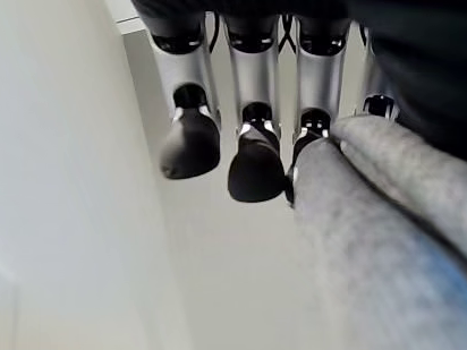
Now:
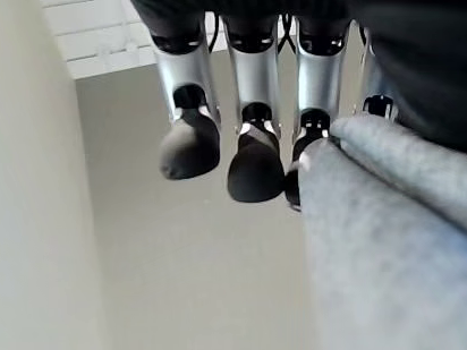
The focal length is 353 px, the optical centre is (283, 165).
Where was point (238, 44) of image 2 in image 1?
on the gripper
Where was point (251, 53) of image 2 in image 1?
on the gripper
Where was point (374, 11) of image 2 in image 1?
on the gripper
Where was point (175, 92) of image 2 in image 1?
on the gripper
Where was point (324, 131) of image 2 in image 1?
on the gripper
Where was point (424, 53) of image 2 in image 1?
on the gripper
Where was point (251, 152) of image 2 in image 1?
on the gripper
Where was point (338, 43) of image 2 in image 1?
on the gripper
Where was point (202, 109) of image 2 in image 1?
on the gripper
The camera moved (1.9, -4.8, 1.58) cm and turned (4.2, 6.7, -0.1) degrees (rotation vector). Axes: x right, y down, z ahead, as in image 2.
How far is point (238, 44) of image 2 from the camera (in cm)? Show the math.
Match in image 1: it moves with the camera, so can't triangulate
Depth by eye ≈ 14.0 cm
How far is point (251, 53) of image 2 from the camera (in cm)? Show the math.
Match in image 1: it moves with the camera, so can't triangulate
Depth by eye ≈ 14.2 cm
